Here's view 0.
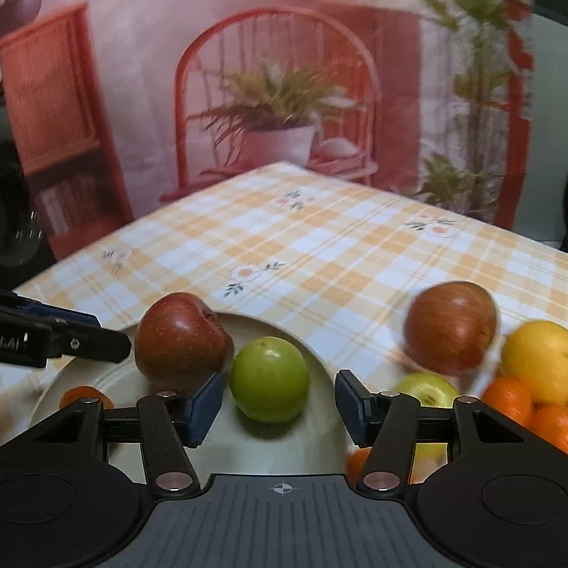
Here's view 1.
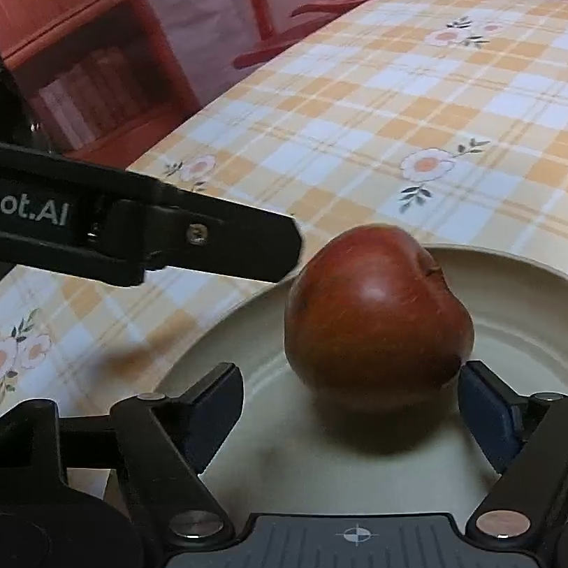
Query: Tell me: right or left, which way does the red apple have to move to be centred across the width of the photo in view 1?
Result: left
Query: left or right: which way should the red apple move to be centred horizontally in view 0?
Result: right
